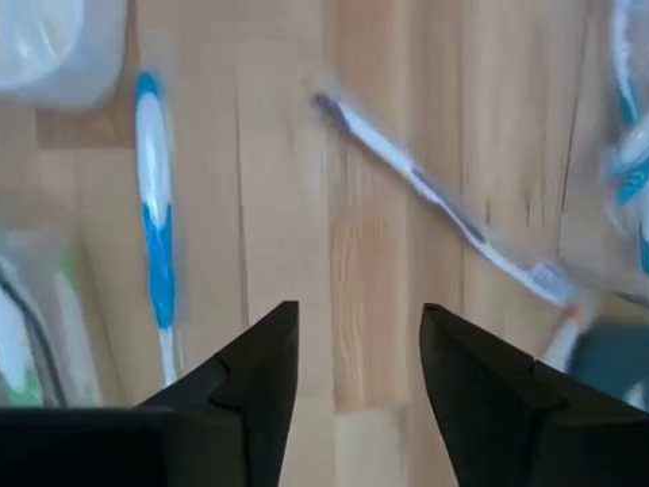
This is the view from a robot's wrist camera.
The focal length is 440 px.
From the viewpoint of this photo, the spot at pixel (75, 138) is 19.8 cm away.
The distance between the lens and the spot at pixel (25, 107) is 19.3 cm.
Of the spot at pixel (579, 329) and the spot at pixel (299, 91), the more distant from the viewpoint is the spot at pixel (579, 329).
